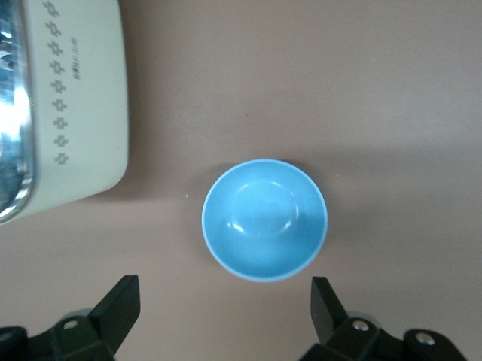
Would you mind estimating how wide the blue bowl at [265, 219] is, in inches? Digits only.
5.4

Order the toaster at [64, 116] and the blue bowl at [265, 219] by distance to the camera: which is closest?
toaster

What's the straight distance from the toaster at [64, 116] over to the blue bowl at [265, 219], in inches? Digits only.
9.1

